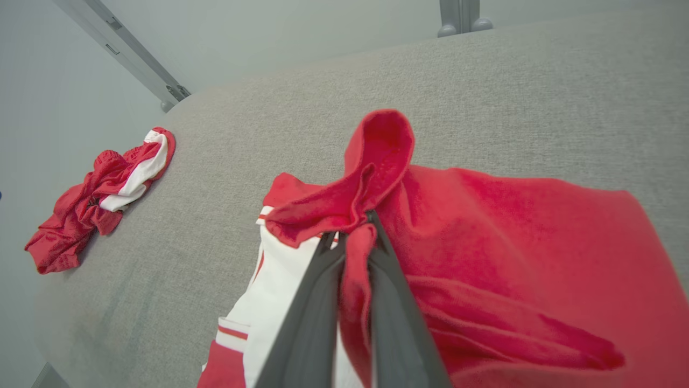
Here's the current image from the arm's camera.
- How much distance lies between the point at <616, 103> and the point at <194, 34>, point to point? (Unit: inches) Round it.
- 38 in.
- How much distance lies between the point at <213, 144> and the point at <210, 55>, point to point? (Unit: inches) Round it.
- 26 in.
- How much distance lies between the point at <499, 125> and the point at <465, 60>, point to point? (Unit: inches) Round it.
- 4 in.
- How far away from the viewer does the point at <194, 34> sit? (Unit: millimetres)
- 776 mm.
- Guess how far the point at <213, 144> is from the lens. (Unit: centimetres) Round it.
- 35 cm.
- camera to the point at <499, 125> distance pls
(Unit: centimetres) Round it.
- 20 cm.
